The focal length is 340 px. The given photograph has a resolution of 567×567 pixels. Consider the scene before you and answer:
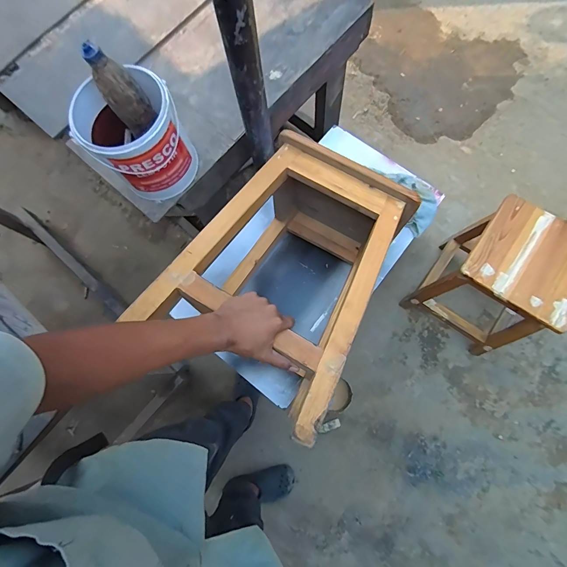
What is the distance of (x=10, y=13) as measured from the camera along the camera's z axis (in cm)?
98.1

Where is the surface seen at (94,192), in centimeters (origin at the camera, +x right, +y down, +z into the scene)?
(-89.9, -43.1, 160.0)

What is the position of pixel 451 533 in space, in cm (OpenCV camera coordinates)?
(59.4, 88.4, 119.2)

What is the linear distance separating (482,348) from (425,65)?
1484 millimetres

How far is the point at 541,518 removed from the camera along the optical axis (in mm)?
1205

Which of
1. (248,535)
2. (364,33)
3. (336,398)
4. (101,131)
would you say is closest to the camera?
(248,535)

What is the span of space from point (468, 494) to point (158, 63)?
66.71 inches

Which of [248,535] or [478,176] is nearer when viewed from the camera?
[248,535]

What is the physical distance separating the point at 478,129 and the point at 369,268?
1547 mm

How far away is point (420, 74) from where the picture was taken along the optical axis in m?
1.747

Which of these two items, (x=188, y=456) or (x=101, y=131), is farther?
(x=101, y=131)

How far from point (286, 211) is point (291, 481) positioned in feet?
3.202

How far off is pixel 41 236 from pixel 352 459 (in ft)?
5.245

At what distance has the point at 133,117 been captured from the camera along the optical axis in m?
0.652

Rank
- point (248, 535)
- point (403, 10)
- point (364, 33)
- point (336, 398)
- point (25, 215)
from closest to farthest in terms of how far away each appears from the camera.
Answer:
point (248, 535) → point (364, 33) → point (336, 398) → point (25, 215) → point (403, 10)

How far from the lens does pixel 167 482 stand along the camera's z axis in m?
0.459

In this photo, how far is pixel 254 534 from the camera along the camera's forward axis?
1.710ft

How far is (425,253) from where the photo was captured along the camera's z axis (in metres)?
1.416

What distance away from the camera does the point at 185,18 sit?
2.988 ft

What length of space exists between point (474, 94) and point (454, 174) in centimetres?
49.2

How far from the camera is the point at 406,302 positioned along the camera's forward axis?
1.366 m

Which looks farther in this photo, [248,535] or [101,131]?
[101,131]

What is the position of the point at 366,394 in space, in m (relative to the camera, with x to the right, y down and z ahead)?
(0.316, 0.422, 1.282)
